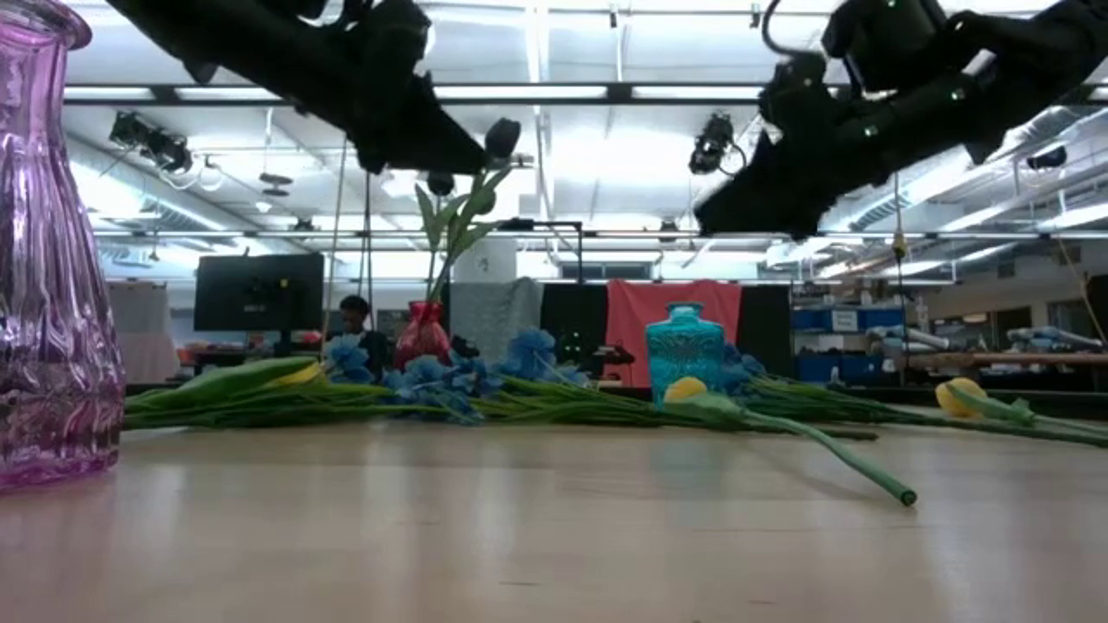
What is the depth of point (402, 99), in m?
0.40
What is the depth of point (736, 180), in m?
0.43
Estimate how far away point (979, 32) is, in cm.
38.7
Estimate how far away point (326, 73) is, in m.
0.40
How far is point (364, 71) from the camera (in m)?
0.35
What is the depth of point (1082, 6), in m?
0.39
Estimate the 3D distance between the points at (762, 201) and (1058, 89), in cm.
20.0
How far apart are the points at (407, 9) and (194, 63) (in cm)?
14.9
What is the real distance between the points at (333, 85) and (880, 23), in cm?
39.9
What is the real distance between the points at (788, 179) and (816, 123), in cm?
4.6
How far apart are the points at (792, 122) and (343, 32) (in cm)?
31.6
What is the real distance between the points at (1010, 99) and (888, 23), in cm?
10.0
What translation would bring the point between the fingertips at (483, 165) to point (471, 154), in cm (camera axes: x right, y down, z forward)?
-0.6, -0.1, -2.6
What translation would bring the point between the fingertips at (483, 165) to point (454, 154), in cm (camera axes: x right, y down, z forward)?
-1.8, 0.1, -3.4
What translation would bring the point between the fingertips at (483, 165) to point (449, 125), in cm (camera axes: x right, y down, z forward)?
-2.1, -2.0, -3.9
